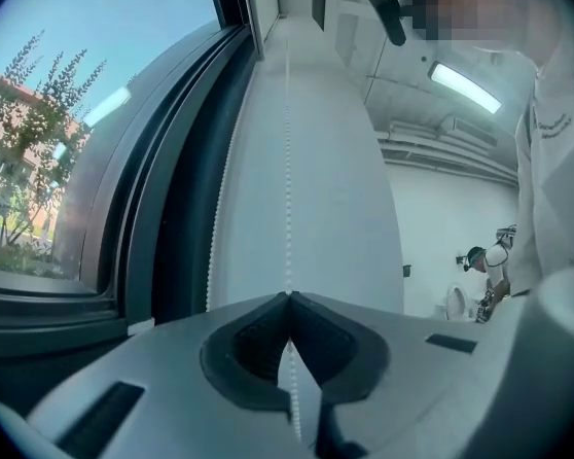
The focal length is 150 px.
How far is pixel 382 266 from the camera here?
162 mm

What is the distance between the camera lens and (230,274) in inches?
6.49

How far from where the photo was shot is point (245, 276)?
0.17 meters

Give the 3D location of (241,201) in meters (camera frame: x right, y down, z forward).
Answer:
(-0.057, -0.035, 0.185)

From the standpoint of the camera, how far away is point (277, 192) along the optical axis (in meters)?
0.19

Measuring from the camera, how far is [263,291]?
16.3cm

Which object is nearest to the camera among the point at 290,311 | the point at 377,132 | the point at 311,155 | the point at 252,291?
the point at 290,311

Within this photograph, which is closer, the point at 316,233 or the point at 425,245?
the point at 316,233

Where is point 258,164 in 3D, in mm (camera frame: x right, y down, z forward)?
(-38, -88, 197)

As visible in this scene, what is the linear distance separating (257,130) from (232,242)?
0.17m

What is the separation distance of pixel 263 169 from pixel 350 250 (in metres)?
0.15

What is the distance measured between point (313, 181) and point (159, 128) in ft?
0.64

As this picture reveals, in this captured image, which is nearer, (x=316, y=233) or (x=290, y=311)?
(x=290, y=311)

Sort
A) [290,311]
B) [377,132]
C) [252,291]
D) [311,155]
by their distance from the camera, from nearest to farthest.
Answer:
[290,311], [252,291], [311,155], [377,132]

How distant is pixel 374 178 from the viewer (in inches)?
7.30

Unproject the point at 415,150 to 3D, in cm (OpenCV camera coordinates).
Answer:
(160.1, -95.5, 147.1)

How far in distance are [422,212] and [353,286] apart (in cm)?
225.2

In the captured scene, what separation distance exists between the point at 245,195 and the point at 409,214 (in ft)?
7.06

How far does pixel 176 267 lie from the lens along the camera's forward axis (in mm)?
138

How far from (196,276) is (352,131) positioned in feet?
0.95

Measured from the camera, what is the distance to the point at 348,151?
197mm

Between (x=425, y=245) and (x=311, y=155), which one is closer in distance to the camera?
(x=311, y=155)

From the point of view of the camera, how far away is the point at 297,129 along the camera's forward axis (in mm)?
214
